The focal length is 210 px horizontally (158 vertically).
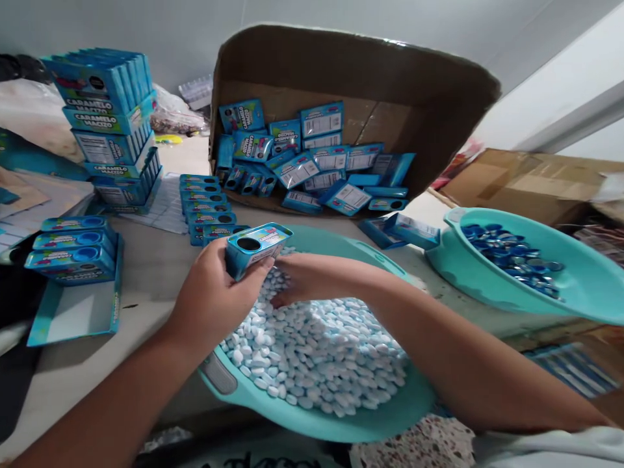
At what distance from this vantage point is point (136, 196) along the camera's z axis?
12.44 inches

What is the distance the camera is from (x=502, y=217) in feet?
2.220

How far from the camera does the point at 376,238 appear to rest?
0.576m

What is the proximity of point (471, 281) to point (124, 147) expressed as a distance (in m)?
0.716

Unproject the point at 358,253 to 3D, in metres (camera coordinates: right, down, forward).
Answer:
(0.070, 0.044, 0.399)

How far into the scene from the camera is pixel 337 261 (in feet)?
0.831

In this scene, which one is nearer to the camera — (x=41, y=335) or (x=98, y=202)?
(x=41, y=335)

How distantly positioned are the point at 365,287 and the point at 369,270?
0.078 feet

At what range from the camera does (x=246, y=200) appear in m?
0.481

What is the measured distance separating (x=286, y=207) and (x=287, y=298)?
1.043 ft

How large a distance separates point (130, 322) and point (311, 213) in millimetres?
457

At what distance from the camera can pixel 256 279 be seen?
0.192 meters

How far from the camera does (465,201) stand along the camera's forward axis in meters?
1.549

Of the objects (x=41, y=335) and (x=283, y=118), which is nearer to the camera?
(x=41, y=335)

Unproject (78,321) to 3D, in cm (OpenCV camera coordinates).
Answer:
(-31.4, 16.6, 19.6)

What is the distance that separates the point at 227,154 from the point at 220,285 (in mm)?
384

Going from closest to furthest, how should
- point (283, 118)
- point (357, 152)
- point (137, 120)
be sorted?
1. point (137, 120)
2. point (283, 118)
3. point (357, 152)

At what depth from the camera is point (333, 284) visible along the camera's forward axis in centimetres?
23.7

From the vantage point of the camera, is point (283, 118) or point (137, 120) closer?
point (137, 120)

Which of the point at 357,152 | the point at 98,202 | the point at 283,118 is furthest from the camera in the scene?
the point at 357,152

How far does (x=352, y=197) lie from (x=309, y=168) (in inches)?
5.27

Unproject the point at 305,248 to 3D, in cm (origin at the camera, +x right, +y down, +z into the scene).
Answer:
(-1.4, 3.6, 40.0)

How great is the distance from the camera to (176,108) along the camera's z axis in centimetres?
57.3
